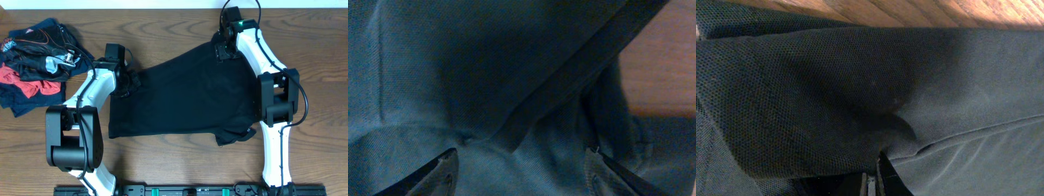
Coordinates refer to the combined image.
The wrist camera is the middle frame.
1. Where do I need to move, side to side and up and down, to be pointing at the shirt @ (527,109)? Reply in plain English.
Roughly 0.004 m right and 0.020 m up.
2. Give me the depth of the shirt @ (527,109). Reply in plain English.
Its depth is about 0.106 m.
